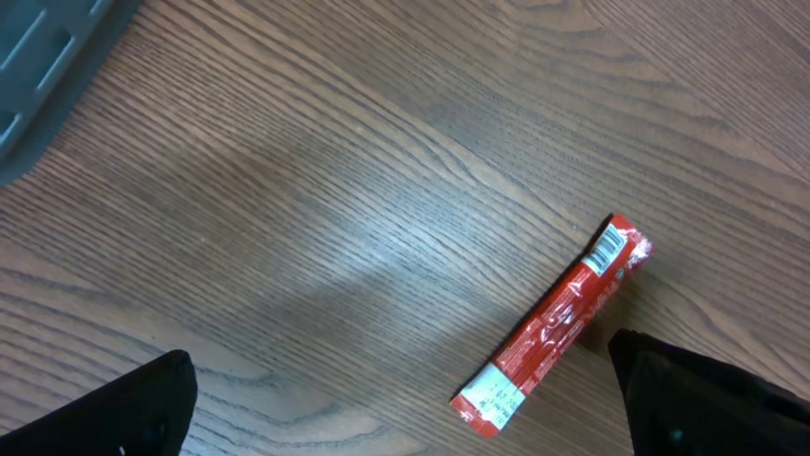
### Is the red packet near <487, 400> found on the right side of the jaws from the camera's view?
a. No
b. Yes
b

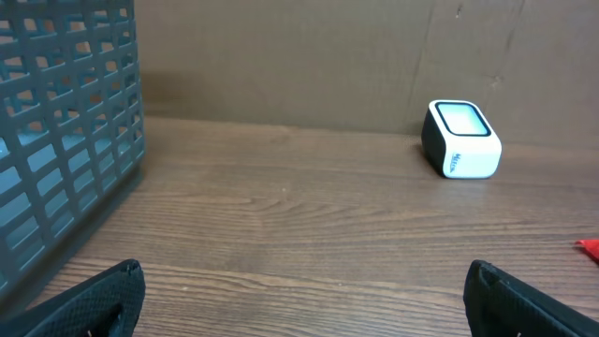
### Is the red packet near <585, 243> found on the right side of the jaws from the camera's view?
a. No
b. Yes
b

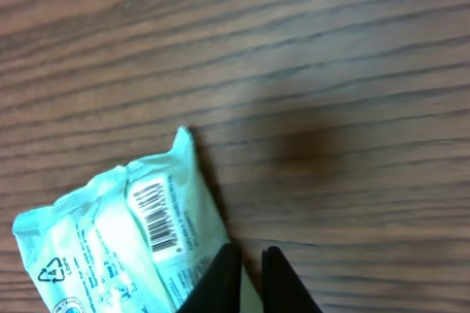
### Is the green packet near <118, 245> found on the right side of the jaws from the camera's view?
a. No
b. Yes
a

